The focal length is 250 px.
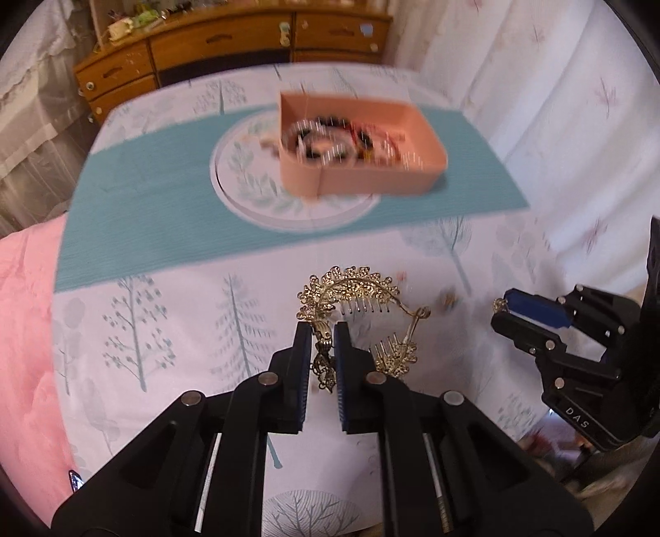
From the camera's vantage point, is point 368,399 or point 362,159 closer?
point 368,399

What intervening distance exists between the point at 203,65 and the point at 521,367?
1102 mm

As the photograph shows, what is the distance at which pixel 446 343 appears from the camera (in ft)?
0.659

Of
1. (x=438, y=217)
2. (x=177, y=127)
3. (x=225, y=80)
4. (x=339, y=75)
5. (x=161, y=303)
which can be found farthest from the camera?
(x=339, y=75)

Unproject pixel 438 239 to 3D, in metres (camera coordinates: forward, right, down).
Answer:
(0.244, 0.119, -0.021)

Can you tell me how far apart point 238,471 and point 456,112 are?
54.2 cm

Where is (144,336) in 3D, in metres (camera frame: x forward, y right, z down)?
(0.174, -0.156, 0.066)

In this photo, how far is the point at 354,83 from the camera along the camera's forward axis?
0.365 meters

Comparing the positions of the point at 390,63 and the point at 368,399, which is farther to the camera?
the point at 390,63

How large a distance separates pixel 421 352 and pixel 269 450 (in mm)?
149

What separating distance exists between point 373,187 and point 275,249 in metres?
0.113

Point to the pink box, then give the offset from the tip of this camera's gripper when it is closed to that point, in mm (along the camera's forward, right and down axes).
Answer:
(363, 182), offset (101, 38, -109)

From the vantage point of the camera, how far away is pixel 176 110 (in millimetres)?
298

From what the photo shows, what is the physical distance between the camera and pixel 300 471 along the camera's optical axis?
14.7 cm

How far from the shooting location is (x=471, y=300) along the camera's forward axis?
0.221 m

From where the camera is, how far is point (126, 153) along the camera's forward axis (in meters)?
0.255

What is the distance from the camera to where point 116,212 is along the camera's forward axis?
0.217 m

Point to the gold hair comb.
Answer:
(363, 306)

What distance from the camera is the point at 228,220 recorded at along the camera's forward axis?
0.745 feet
